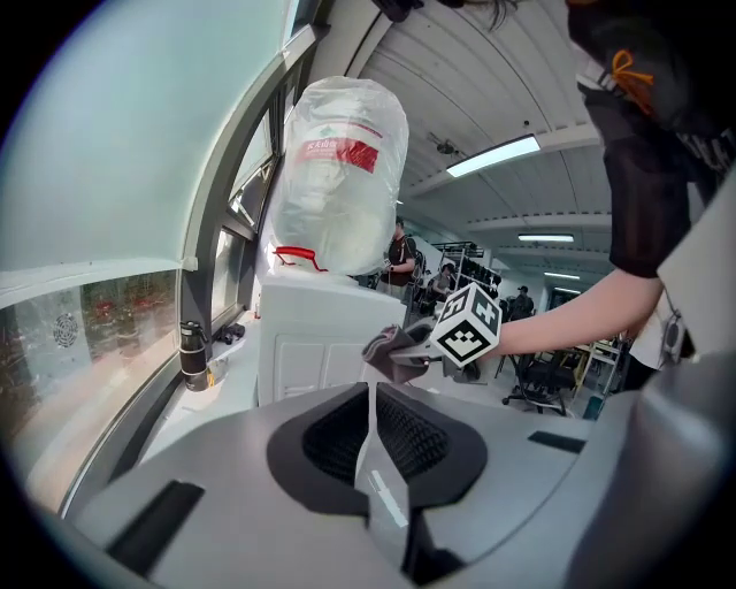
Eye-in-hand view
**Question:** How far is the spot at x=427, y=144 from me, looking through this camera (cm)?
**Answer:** 181.5 cm

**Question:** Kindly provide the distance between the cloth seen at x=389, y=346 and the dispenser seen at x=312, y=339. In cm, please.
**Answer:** 13.3 cm

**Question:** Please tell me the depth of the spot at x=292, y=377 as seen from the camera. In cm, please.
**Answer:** 27.0 cm

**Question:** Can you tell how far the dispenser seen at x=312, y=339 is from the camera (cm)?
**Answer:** 27.3 cm

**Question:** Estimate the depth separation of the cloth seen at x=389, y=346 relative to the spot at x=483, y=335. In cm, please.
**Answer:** 11.4 cm

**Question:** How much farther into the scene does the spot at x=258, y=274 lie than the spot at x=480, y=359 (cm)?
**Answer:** 113.4 cm

